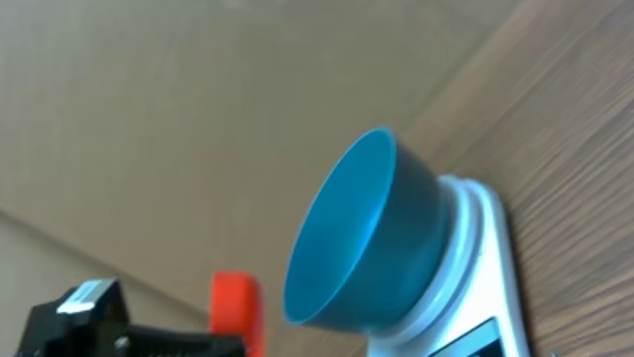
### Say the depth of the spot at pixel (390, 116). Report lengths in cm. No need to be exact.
That's 68 centimeters.

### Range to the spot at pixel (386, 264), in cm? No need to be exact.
Roughly 34 centimeters.

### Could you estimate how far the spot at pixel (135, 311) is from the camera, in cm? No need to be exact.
The spot at pixel (135, 311) sits about 105 centimeters away.

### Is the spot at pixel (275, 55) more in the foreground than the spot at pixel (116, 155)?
yes

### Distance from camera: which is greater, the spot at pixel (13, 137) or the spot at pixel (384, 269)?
The spot at pixel (13, 137), by depth.

